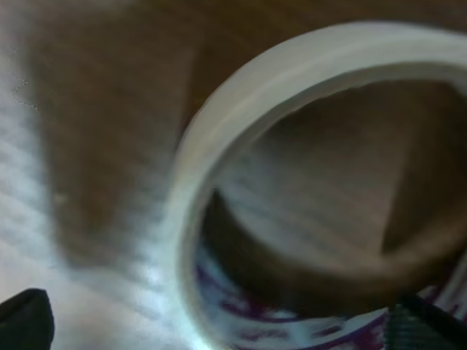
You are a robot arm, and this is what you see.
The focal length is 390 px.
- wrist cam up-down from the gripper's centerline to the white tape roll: up: 6 centimeters
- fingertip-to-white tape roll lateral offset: right: 2 centimeters
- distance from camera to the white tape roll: 6 centimeters
